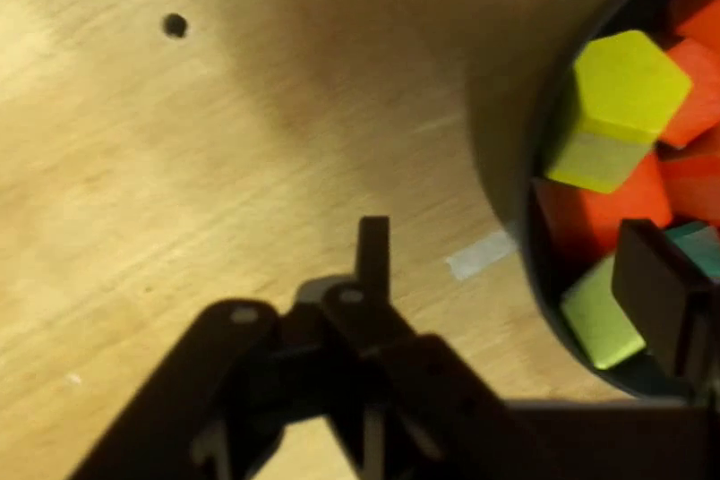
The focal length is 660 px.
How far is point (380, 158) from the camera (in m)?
0.266
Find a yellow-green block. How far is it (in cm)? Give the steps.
Pixel: (605, 333)
Edge pixels: (585, 275), (616, 363)
Apparent span = sqrt((616 - 585)**2 + (363 - 275)**2) = 93 px
Physical span ~ 3.3 cm
Depth = focal length * physical span / apparent span = 660 * 3.3 / 93 = 23.4 cm
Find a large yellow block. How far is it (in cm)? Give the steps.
Pixel: (613, 115)
Edge pixels: (562, 181), (654, 44)
Apparent span = sqrt((654 - 562)**2 + (181 - 44)**2) = 165 px
Physical span ~ 5.2 cm
Depth = focal length * physical span / apparent span = 660 * 5.2 / 165 = 20.8 cm
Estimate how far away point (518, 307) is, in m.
0.294
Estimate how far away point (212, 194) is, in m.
0.265
